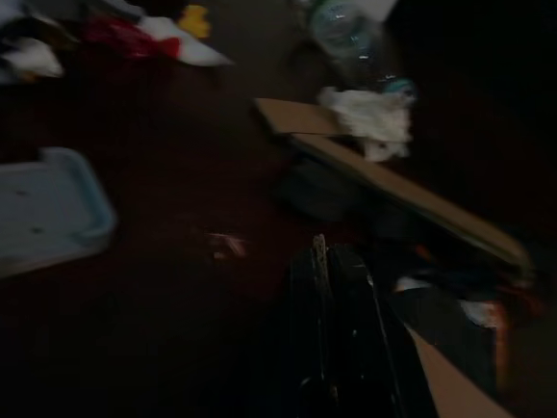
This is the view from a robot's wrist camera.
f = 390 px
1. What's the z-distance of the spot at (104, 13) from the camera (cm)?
about 25.9cm
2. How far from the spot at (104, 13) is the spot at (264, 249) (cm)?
about 19.8cm
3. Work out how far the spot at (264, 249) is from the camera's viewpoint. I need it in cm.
about 19.3cm
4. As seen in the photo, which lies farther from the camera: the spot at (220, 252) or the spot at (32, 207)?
the spot at (220, 252)
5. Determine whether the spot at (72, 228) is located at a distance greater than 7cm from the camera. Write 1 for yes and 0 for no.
1
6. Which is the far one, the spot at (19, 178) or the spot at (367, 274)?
the spot at (19, 178)
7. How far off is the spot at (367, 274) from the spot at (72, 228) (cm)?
about 11.7cm
